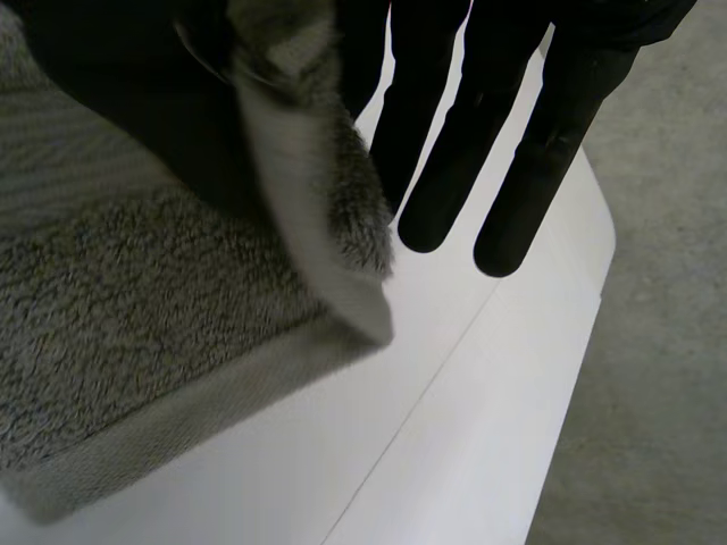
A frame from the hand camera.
Prompt: The point at (634, 137) — depth, in cm? Roughly is fine. Say it as you would aloud.
Response: fifty-four centimetres

Prompt: How far is the point at (493, 394) from me, looking through this camera, in cm? Roughly is fine. Say it as you would aloud.
Response: twenty-nine centimetres

Prompt: Let me know the depth of the point at (700, 105). Measure in cm. Roughly is fine. Say it as you would aloud.
Response: forty-nine centimetres

Prompt: Please tell me the depth of the point at (615, 251) as seen from the camera. Measure in cm. Roughly is fine. Say it as you would aloud.
Response: sixty-two centimetres

Prompt: How far does the camera sit from the point at (500, 167), in cm? Roughly is fine. Say it as you would aloud.
Response: thirty-seven centimetres

Prompt: Which object, the point at (312, 508) or the point at (684, 366), has more distance to the camera?
Response: the point at (684, 366)

